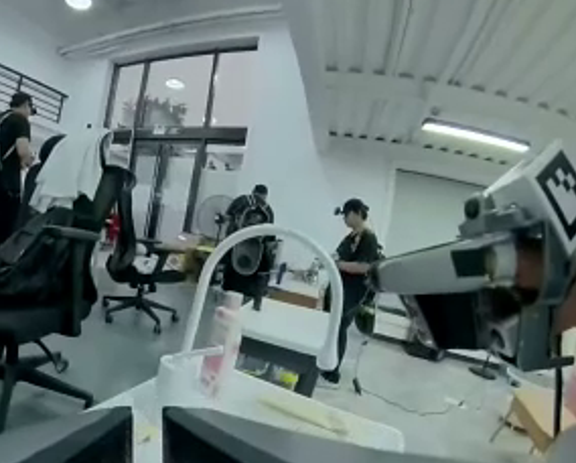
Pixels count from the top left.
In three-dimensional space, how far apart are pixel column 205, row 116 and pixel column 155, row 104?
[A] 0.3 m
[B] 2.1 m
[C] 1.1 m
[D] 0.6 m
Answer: [C]
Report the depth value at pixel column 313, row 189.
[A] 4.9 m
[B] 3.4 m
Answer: [A]
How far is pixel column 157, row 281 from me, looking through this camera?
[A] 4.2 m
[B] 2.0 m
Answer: [B]
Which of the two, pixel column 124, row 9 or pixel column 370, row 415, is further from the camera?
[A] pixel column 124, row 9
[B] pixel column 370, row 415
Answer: [A]
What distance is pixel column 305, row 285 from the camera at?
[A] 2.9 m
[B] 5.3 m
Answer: [A]
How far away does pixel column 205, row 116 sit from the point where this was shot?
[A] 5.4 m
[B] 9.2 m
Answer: [A]
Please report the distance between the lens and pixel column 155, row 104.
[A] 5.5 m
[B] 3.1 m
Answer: [A]
